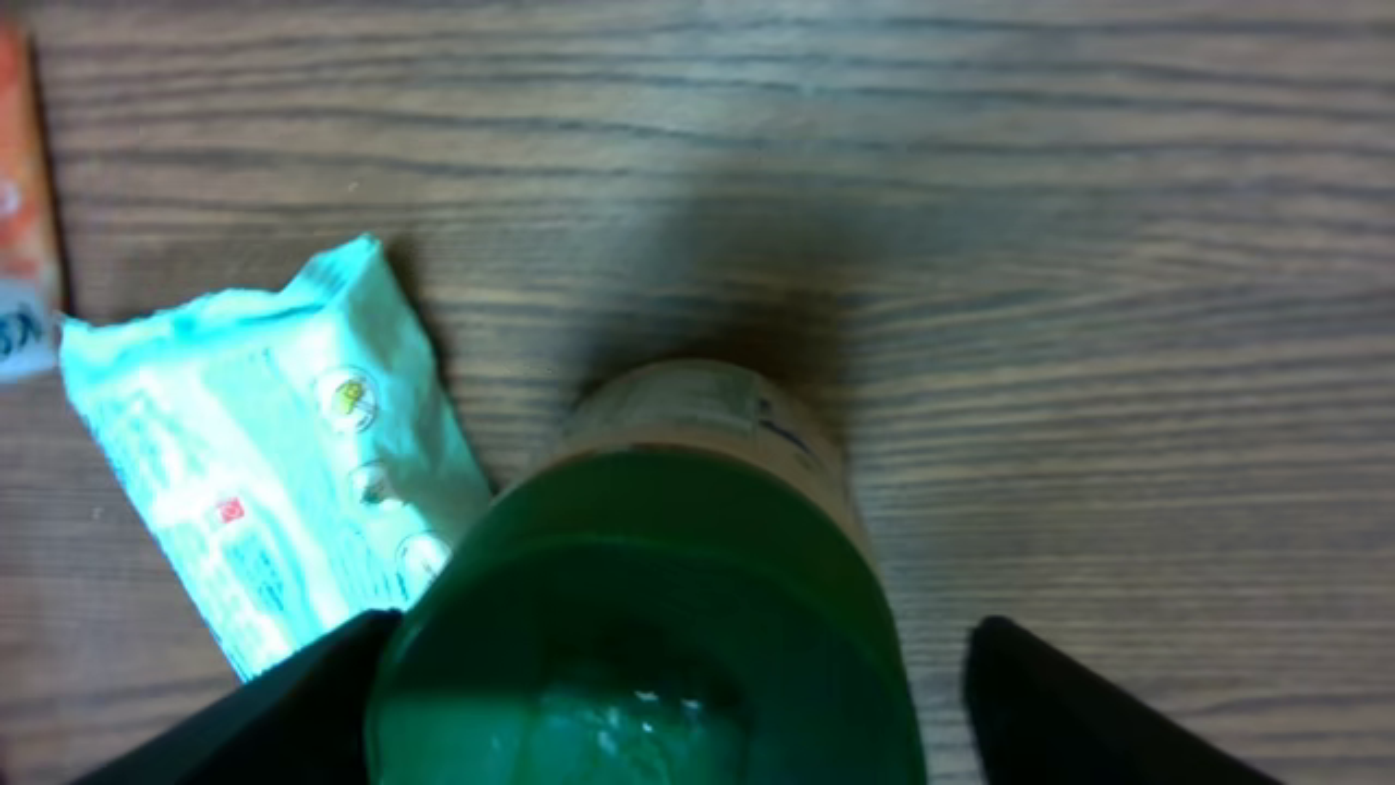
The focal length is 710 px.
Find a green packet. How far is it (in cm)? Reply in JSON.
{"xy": [258, 400], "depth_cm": 13.5}
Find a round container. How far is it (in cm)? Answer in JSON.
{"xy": [646, 639], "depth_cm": 7.1}
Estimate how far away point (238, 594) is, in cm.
15.0
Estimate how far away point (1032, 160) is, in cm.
13.6
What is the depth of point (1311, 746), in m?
0.16
